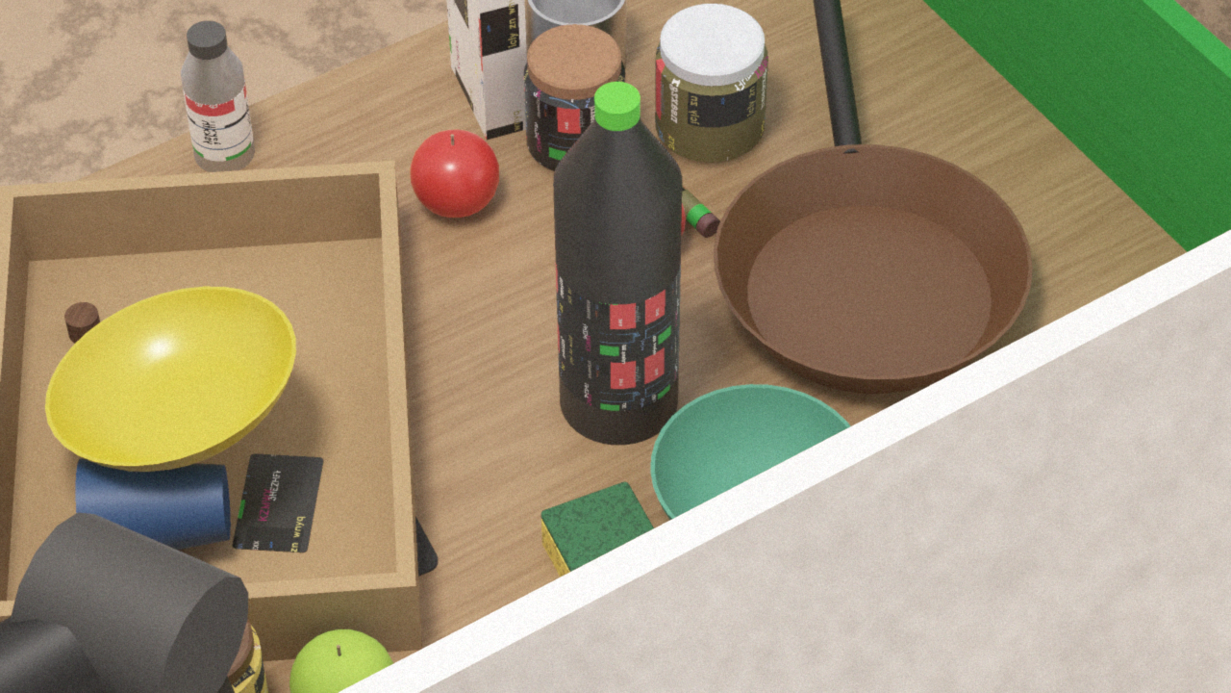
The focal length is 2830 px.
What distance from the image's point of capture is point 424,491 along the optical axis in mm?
2043

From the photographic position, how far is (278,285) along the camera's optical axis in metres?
2.170

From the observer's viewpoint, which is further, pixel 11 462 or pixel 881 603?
pixel 11 462

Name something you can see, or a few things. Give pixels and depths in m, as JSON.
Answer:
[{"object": "bottle", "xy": [617, 274], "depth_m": 1.929}, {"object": "cylinder", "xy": [81, 320], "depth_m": 2.120}]

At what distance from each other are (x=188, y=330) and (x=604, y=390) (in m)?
0.307

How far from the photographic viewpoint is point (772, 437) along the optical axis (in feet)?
6.730

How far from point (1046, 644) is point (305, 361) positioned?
0.677 meters

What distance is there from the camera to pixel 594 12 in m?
2.339

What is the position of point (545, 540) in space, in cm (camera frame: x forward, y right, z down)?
(199.5, -4.9, 13.7)

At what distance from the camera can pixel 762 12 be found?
2371 millimetres

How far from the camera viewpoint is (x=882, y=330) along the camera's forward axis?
7.007 feet

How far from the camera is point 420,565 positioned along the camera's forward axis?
6.549 ft

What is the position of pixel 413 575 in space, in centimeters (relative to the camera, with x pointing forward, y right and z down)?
(190.2, -13.6, 15.4)

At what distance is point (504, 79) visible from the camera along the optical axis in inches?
87.84

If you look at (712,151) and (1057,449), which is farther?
(712,151)

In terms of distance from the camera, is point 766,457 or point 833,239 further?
point 833,239

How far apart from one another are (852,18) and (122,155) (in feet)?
3.914

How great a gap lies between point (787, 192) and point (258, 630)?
0.564 m
